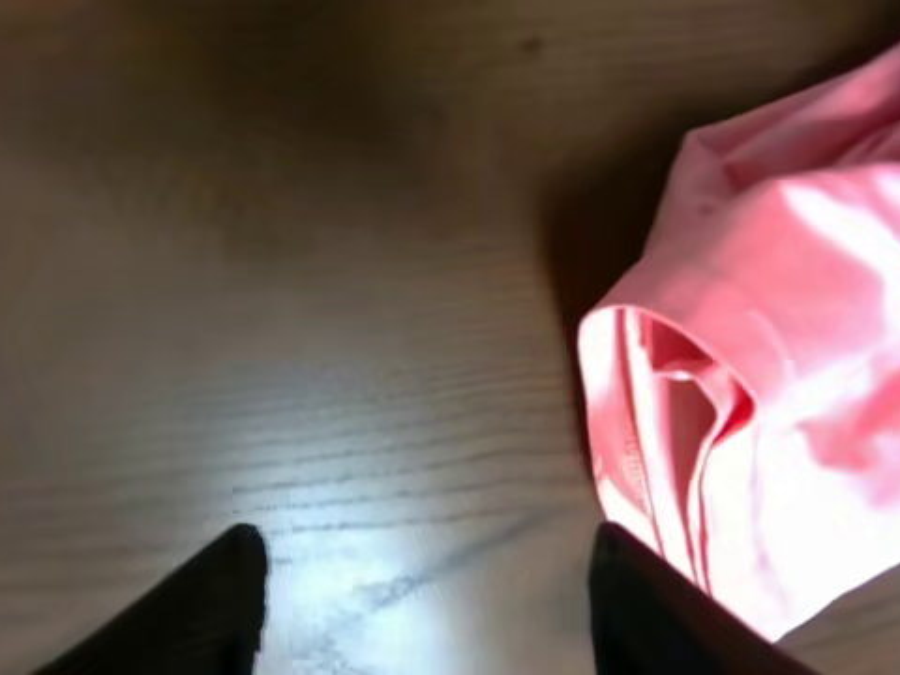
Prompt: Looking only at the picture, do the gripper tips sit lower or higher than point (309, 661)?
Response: Higher

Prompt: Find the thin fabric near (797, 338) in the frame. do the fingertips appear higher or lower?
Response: Lower

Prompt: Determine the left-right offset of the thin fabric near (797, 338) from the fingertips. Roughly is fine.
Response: Right: 4 inches

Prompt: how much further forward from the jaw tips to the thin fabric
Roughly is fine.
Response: ~3 inches

